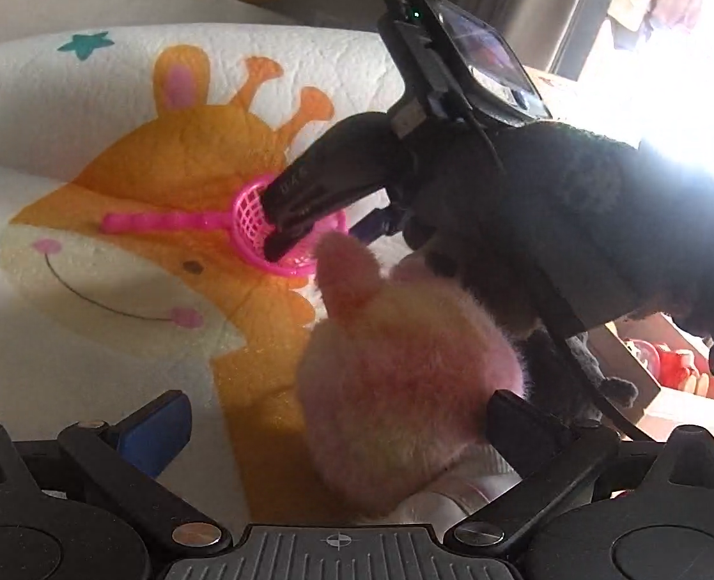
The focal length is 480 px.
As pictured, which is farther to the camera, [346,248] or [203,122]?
[203,122]

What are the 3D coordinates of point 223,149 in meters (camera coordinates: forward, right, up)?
(0.313, -0.092, 0.097)

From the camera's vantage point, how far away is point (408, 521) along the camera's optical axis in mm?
126

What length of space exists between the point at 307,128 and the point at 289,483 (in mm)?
246

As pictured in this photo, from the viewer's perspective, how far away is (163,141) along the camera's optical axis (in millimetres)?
299

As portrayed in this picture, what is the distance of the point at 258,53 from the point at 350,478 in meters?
0.307

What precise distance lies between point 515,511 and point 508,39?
0.768 meters

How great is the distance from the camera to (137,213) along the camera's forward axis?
0.284m

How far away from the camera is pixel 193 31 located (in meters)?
0.322

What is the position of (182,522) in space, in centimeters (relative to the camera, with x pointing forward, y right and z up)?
(6.3, -2.6, -3.5)

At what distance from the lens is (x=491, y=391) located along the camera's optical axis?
147mm

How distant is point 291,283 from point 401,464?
0.193m

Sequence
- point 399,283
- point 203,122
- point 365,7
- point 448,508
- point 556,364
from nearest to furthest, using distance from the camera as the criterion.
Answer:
point 448,508 → point 399,283 → point 556,364 → point 203,122 → point 365,7

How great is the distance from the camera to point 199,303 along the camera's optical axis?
0.252m

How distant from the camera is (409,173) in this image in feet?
0.723

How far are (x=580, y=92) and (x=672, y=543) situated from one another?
0.572 meters

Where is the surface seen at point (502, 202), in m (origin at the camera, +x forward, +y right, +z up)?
(0.188, 0.060, 0.036)

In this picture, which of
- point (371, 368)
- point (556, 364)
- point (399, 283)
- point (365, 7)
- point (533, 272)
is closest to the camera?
point (371, 368)

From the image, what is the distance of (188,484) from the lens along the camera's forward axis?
0.153 meters

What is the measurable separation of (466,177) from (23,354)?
201 mm

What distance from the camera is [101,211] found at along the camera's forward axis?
283 mm

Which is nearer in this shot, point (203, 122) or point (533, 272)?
point (533, 272)

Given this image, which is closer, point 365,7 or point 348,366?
point 348,366
